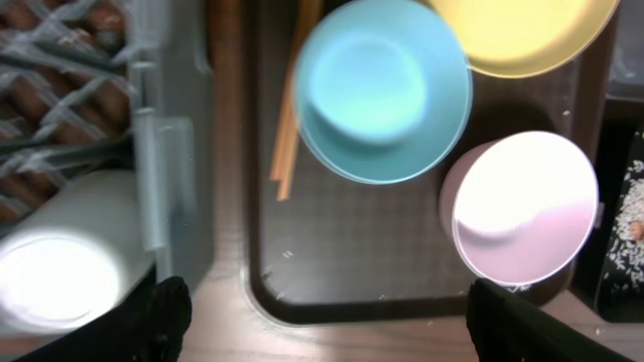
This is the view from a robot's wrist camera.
- In a left-right mirrored copy of the photo, which side of the chopsticks at pixel (287,131) is the small white cup at pixel (50,282) on, right or left?
- Right
- If the gripper always grabs whichever remaining object is closest to the camera, would it grab the chopsticks at pixel (287,131) earlier than the small white cup at pixel (50,282)?
- No
- Which is horizontally closer to the left edge of the image, the small white cup at pixel (50,282) or the chopsticks at pixel (287,131)?
- The small white cup
